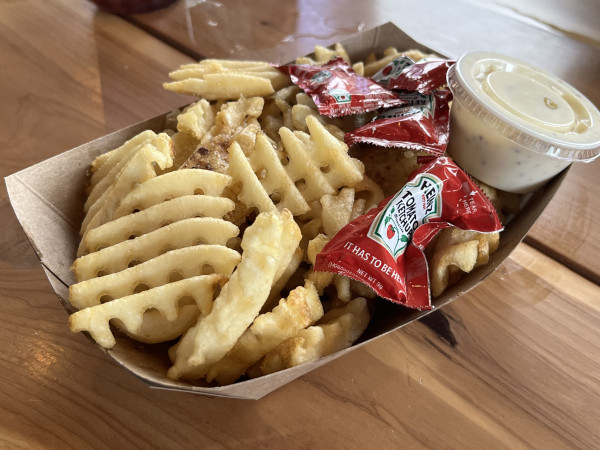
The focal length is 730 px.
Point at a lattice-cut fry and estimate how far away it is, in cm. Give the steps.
Position in the image: (238, 295)
Edges: (184, 377), (290, 213)
Size in pixels = √((290 - 184)² + (377 - 213)²) = 195 px
Real size ≈ 5.6 cm
Depth = focal length · real size / size in pixels = 730 · 5.6 / 195 = 21.0 cm
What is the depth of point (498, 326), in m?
0.264
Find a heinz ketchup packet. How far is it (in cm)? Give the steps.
Position in the image: (408, 233)
Edges: (344, 275), (474, 183)
Size in pixels = √((474 - 344)² + (275 - 183)²) = 159 px
Real size ≈ 5.3 cm
Depth = focal length · real size / size in pixels = 730 · 5.3 / 159 = 24.3 cm
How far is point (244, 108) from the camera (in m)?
0.286
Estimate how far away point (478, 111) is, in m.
0.272
